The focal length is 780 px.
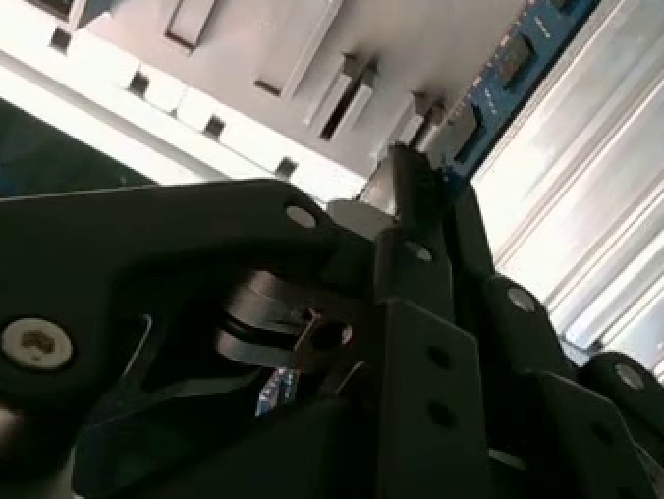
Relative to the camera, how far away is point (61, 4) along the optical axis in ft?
1.039

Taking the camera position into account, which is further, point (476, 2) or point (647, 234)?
point (647, 234)

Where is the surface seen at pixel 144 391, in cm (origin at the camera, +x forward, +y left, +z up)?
(10.2, 2.4, -1.8)

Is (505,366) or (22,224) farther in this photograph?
(505,366)

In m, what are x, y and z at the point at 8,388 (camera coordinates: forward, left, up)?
(0.071, 0.029, -0.012)

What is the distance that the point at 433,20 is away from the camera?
0.337 m

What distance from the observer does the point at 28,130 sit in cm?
125.4

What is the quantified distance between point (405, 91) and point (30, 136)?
1047 millimetres

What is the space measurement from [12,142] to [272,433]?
1301 millimetres

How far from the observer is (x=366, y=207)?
0.145m

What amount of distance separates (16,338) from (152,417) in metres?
0.032

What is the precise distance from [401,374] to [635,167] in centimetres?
31.5

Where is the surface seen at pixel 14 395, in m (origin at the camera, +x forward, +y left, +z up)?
(0.070, 0.028, -0.013)

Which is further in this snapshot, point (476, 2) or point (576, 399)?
point (476, 2)

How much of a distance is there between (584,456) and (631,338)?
1.170ft

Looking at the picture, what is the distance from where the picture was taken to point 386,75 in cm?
35.0

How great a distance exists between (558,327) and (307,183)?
0.521 ft

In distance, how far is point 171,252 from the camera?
9.8 cm

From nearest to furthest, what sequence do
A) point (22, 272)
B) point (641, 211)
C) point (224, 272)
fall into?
point (22, 272)
point (224, 272)
point (641, 211)

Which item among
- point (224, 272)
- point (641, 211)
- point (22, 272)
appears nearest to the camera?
point (22, 272)

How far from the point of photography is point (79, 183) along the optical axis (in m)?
1.294

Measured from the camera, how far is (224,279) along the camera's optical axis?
0.108 meters

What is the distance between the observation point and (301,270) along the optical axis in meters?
0.115
